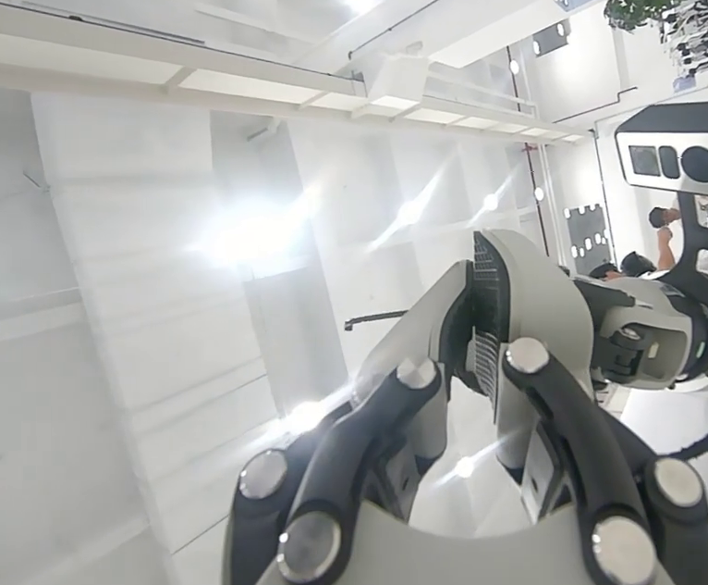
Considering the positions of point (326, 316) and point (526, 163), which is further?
point (526, 163)

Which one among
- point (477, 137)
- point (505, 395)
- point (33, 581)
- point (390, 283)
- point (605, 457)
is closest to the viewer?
point (605, 457)

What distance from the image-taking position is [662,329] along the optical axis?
6.80 inches

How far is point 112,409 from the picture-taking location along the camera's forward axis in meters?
4.493

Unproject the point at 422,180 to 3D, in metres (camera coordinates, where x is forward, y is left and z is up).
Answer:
(5.950, -1.045, 1.668)

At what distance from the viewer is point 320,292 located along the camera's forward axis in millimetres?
5128

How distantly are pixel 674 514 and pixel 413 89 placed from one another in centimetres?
578.5

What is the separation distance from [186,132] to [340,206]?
1713mm

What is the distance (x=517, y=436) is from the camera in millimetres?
89

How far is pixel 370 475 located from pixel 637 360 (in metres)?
0.164

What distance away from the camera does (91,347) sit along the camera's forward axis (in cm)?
446.9

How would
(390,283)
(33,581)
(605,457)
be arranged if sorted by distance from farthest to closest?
(390,283) > (33,581) > (605,457)

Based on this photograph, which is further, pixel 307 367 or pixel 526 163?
pixel 526 163

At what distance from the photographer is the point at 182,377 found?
460.4cm

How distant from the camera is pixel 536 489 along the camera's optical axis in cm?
8.3

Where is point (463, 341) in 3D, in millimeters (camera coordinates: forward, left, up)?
(114, -32, -14)

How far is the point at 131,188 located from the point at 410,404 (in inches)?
194.65

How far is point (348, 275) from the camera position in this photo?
5.249 meters

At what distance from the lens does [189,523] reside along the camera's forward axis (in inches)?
178.64

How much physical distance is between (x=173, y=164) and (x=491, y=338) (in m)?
5.031

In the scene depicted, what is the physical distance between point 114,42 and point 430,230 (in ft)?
12.433

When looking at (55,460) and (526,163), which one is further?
(526,163)

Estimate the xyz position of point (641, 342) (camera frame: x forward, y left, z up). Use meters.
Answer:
(0.173, -0.139, -0.026)
